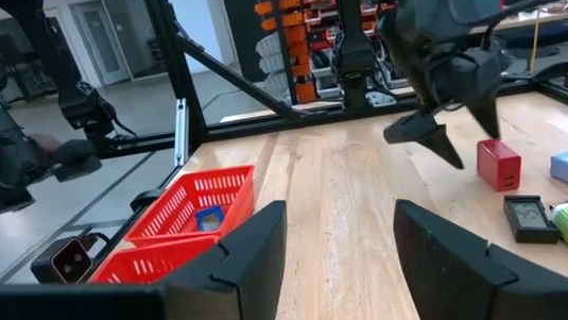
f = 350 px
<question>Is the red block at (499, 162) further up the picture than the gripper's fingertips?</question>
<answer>Yes.</answer>
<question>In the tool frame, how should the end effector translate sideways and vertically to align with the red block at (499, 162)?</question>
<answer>Right 213mm, then down 92mm.</answer>
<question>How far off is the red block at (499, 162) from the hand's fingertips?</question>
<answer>360mm.</answer>
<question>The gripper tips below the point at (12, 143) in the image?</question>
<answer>Yes.</answer>
